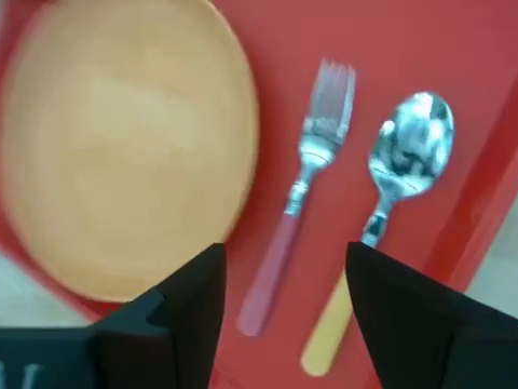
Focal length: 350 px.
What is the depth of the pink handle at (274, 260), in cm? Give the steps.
Real size ≈ 9.2 cm
Edges: (245, 334), (292, 216)
Size in the image = √((292 - 245)² + (334 - 216)²) = 127 px
Distance from the camera = focal length · real size / size in the image = 350 · 9.2 / 127 = 25.4 cm
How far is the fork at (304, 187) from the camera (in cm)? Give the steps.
Real size ≈ 19.1 cm
Edges: (256, 335), (344, 65)
Size in the image = √((344 - 256)² + (335 - 65)²) = 284 px
Distance from the camera = focal length · real size / size in the image = 350 · 19.1 / 284 = 23.5 cm
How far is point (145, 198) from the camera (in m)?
0.274
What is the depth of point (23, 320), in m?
0.344
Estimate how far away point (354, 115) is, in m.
0.221
